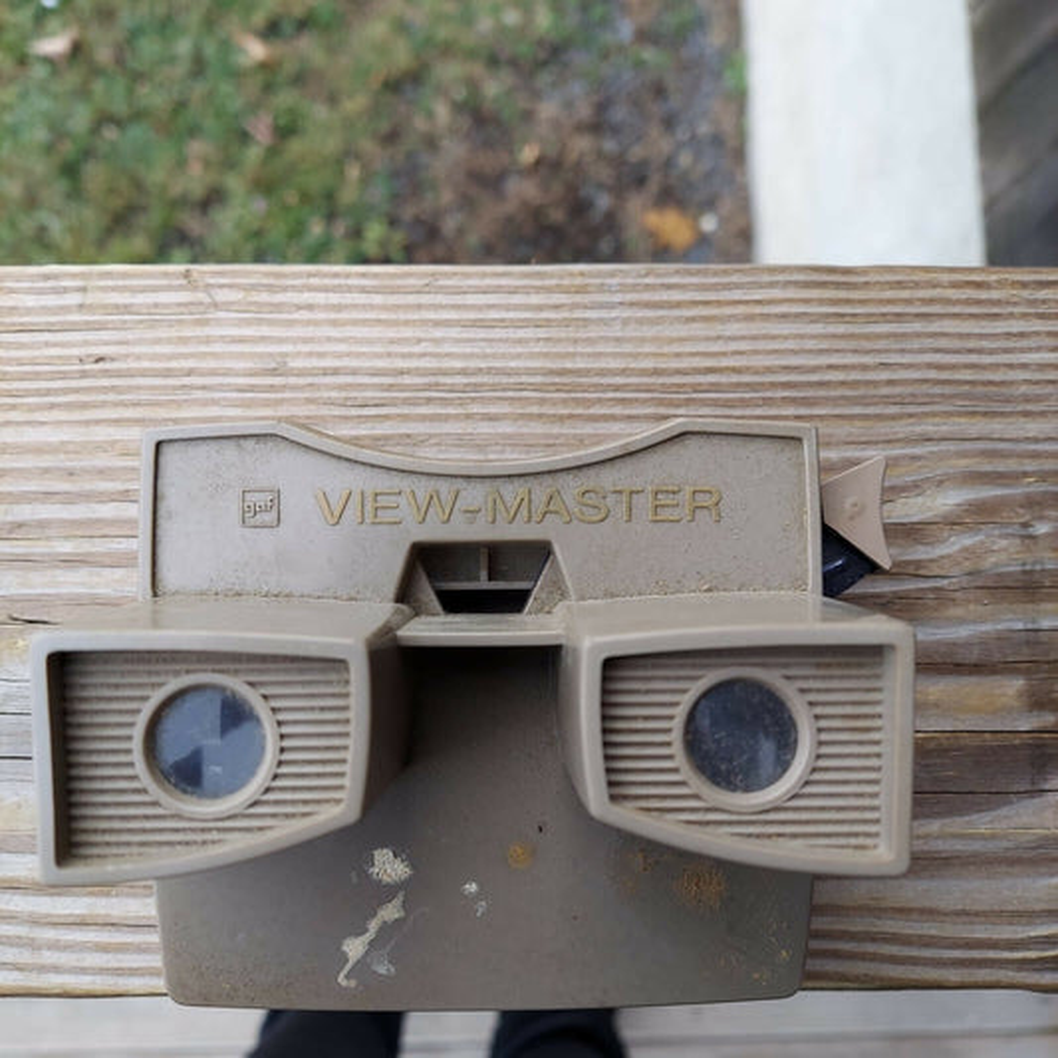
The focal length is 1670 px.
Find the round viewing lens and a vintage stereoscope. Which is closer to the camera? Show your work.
Round viewing lens: at (741, 735), depth ~ 22.1 cm
Vintage stereoscope: at (485, 719), depth ~ 25.3 cm
Comparison: 22.1 < 25.3
Answer: round viewing lens
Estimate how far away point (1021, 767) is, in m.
0.280
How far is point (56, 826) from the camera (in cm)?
21.9
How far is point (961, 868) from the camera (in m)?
0.279
